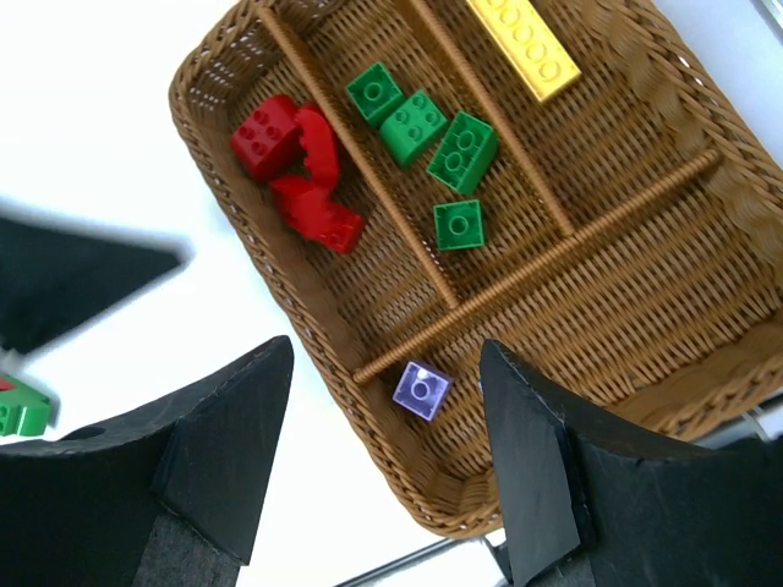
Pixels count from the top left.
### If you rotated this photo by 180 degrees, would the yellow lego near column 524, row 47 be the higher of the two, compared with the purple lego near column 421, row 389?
no

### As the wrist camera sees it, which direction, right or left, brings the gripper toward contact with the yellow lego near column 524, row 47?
right

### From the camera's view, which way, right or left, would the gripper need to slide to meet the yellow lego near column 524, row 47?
right

